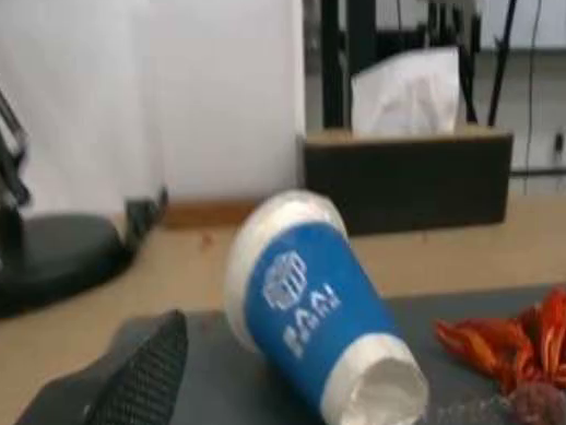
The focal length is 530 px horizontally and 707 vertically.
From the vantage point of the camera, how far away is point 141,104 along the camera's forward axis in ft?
2.130

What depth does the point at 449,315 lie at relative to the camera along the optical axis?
1.328ft

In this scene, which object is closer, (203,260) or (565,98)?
(203,260)

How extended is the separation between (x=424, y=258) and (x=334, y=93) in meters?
0.780

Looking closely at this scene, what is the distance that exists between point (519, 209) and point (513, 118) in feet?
7.272

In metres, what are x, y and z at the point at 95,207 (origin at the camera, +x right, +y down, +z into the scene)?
(-0.221, -0.003, 0.677)

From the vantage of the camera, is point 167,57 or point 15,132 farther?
point 167,57

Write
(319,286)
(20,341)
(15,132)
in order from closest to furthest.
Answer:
(319,286)
(20,341)
(15,132)

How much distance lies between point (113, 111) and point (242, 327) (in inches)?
15.32

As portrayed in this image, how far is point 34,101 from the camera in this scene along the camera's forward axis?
65.6cm

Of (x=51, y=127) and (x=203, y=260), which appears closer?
(x=203, y=260)

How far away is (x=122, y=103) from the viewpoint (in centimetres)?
65.2

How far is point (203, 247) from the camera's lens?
0.581 m

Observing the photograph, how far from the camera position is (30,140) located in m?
0.665

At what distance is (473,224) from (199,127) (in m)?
0.318

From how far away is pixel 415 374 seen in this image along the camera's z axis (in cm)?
27.8

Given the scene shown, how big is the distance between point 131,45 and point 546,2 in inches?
87.96

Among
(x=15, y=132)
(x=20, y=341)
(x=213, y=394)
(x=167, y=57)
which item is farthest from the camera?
(x=167, y=57)

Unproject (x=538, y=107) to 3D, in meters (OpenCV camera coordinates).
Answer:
(1.308, -0.408, 2.617)

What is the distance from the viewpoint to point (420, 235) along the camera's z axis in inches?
22.17

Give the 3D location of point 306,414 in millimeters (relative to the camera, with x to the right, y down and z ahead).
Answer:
(14, 91, 315)

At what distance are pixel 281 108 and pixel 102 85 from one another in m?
0.206

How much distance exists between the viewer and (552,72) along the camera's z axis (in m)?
2.575
